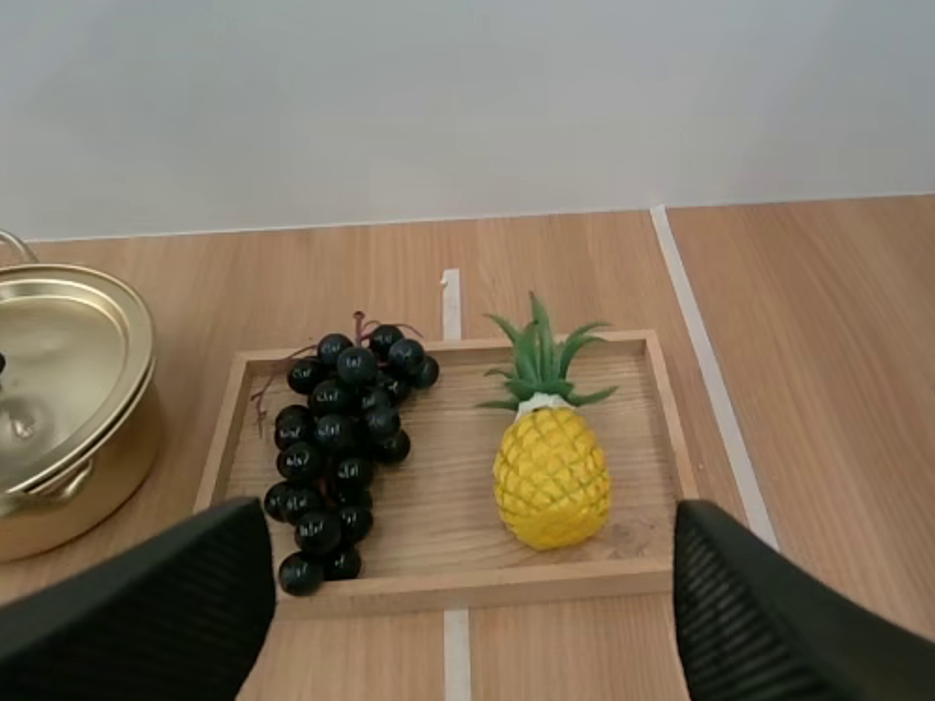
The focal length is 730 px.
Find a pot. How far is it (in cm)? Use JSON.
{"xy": [55, 415], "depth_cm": 34.9}
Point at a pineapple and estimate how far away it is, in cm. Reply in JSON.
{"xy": [551, 465], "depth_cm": 34.0}
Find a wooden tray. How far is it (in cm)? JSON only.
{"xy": [439, 550], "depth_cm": 37.2}
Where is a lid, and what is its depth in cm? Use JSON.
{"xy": [55, 364], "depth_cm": 36.8}
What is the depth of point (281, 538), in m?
0.37
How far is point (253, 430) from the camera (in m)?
0.42
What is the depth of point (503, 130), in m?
0.52
